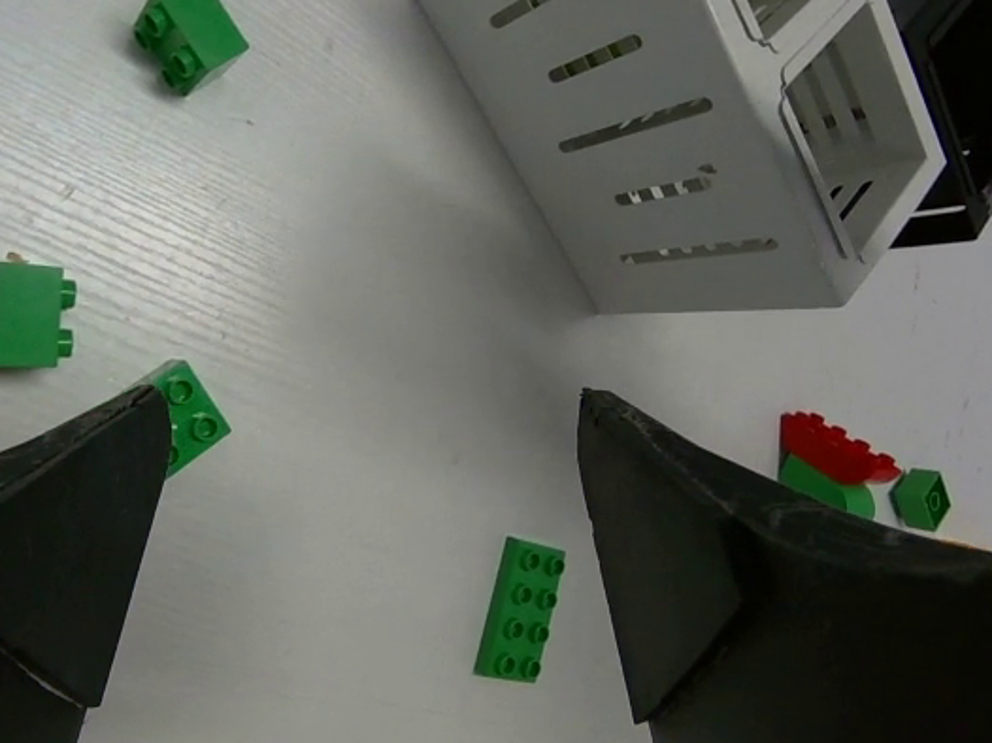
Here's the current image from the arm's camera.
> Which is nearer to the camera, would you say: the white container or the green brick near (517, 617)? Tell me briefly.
The white container.
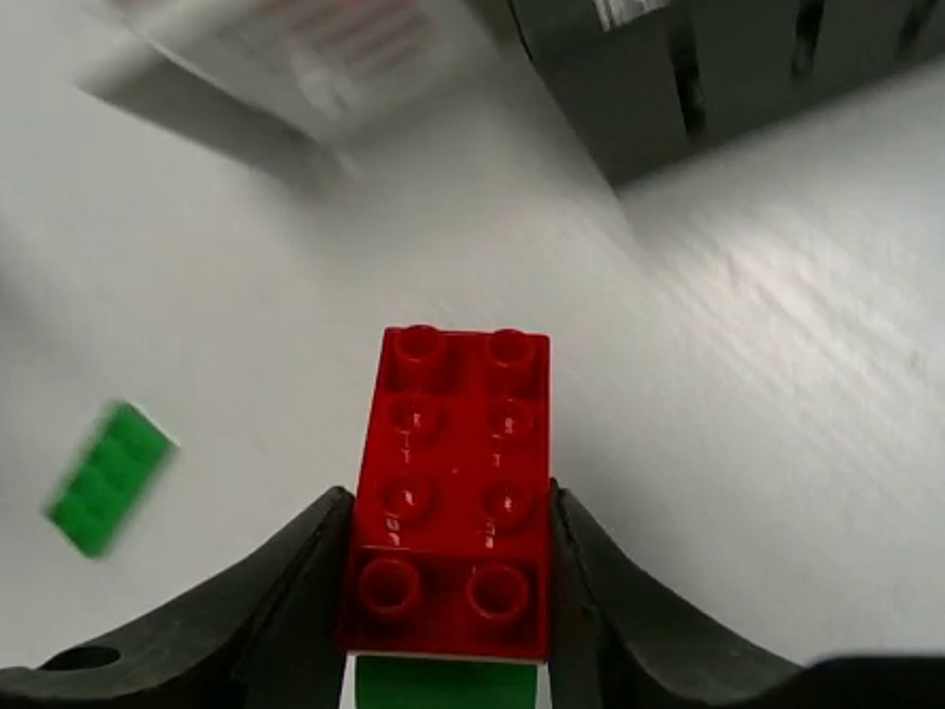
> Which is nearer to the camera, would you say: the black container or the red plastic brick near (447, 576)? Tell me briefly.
The red plastic brick.
